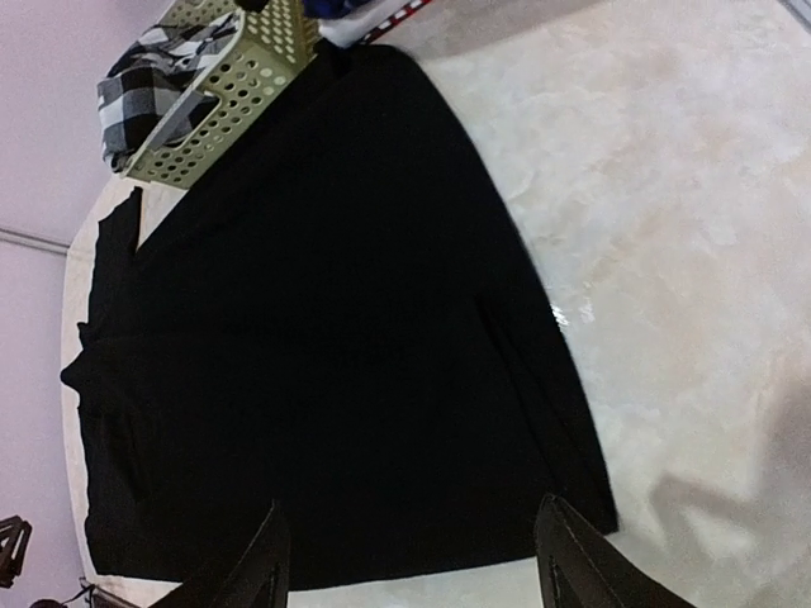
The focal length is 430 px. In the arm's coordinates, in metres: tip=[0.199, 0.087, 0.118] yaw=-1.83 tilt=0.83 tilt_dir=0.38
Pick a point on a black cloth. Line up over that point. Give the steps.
Black cloth: at (331, 338)
Where the gripper would land: (542, 454)
Error right in the picture ~ -0.129 m
Error up in the picture ~ 0.064 m
Picture right, in the arm's axes = (cos(yaw), sin(yaw)) = (cos(-1.83), sin(-1.83)) = (-0.256, -0.967)
Picture up, in the arm's axes = (-sin(yaw), cos(yaw)) = (0.967, -0.256)
Move = error right * picture right + error up * picture up = -0.129 * (-0.256, -0.967) + 0.064 * (0.967, -0.256) = (0.095, 0.108) m
Target = tip + move = (0.199, 0.087) + (0.095, 0.108) = (0.294, 0.195) m
Distance to move = sqrt(0.095**2 + 0.108**2) = 0.144 m
Already lined up (within 0.02 m)? 0.144 >= 0.02, so no
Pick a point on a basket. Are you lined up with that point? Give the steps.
Basket: at (269, 51)
Where the gripper would land: (542, 454)
Error right in the picture ~ -0.167 m
Error up in the picture ~ 0.288 m
Picture right, in the arm's axes = (cos(yaw), sin(yaw)) = (cos(-1.83), sin(-1.83)) = (-0.256, -0.967)
Picture up, in the arm's axes = (-sin(yaw), cos(yaw)) = (0.967, -0.256)
Move = error right * picture right + error up * picture up = -0.167 * (-0.256, -0.967) + 0.288 * (0.967, -0.256) = (0.321, 0.088) m
Target = tip + move = (0.199, 0.087) + (0.321, 0.088) = (0.520, 0.175) m
Distance to move = sqrt(0.321**2 + 0.088**2) = 0.333 m
Lined up (within 0.02 m)? 0.333 >= 0.02, so no
